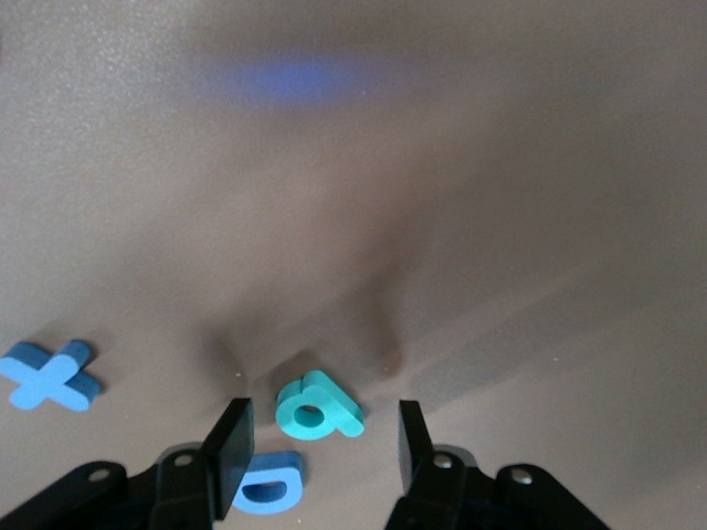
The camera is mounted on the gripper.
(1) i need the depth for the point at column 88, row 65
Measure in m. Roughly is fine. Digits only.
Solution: 0.10
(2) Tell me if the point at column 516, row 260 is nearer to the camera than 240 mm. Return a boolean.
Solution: True
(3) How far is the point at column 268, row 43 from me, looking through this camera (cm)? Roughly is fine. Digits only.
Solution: 11
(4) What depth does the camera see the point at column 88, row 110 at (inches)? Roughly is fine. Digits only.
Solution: 4
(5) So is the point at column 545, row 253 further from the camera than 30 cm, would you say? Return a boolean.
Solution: False
